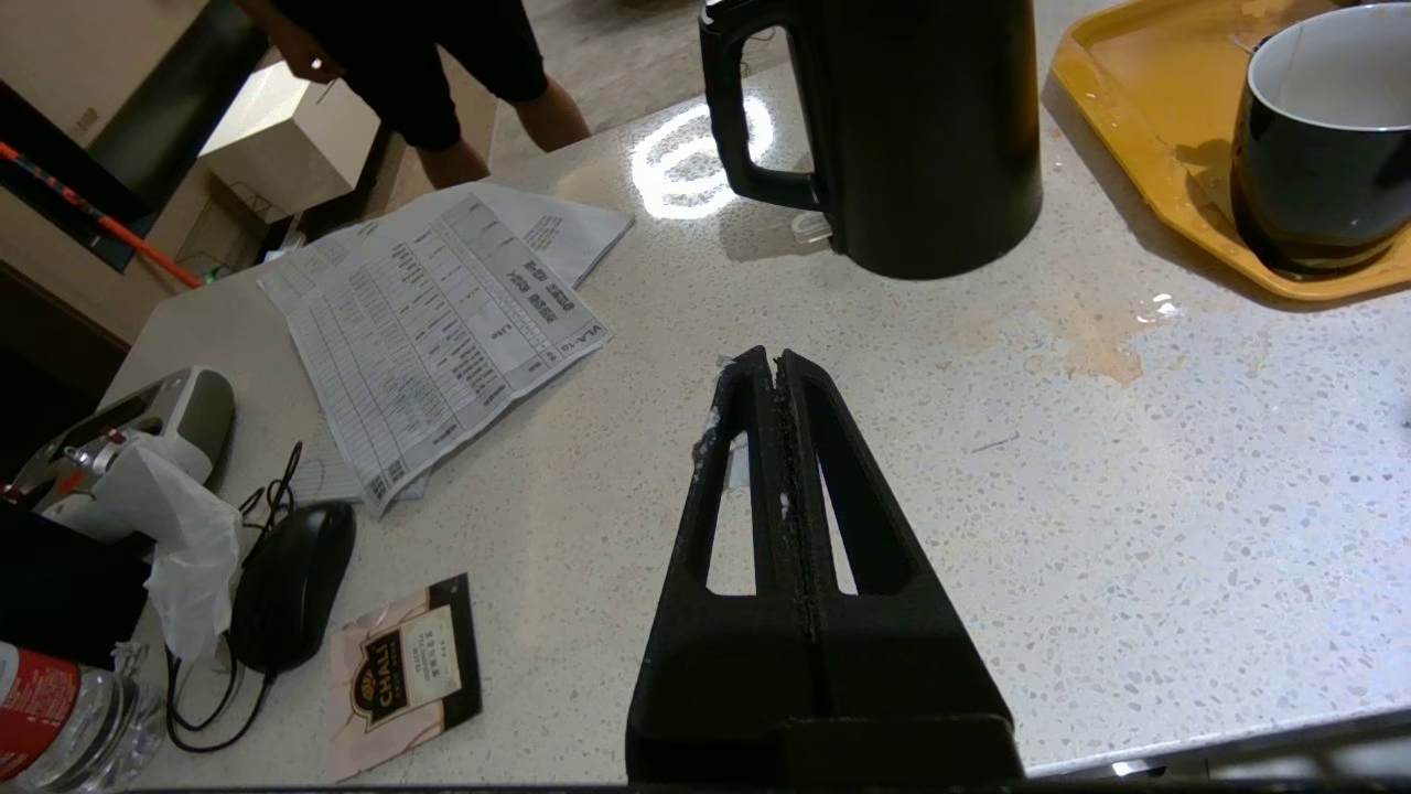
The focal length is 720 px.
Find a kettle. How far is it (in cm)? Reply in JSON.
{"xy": [926, 132], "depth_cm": 38.4}
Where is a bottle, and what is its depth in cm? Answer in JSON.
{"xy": [55, 717], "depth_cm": 40.9}
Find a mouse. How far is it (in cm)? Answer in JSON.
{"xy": [292, 586], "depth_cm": 45.3}
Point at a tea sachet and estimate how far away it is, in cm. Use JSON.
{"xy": [402, 674], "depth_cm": 41.7}
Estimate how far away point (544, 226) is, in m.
0.620
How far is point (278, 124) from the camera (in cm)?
217.2
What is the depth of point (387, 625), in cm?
44.1
